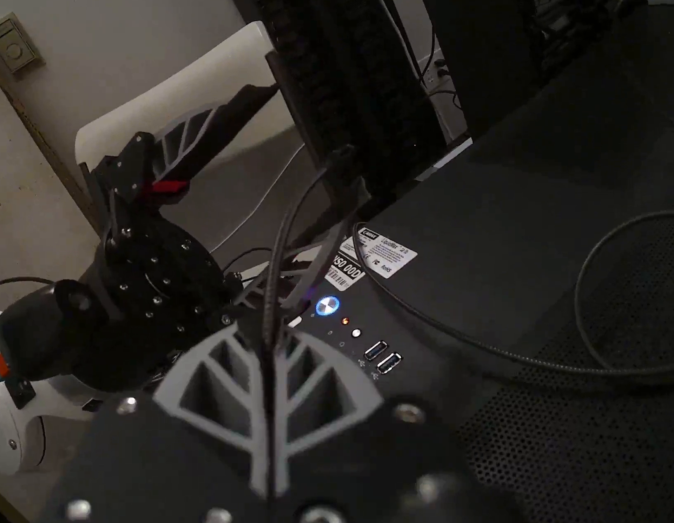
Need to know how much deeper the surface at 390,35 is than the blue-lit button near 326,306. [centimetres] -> Along the optical axis, the surface at 390,35 is offset behind the blue-lit button near 326,306 by 75.0 cm.
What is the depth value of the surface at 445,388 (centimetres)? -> The surface at 445,388 is at a depth of 21.1 cm.
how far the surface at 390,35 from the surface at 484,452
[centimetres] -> The distance of the surface at 390,35 from the surface at 484,452 is about 111.2 cm.
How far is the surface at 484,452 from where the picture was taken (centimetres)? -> The depth of the surface at 484,452 is 18.0 cm.
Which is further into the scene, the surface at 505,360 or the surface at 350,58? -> Between the surface at 350,58 and the surface at 505,360, the one that lies farther from the camera is the surface at 350,58.
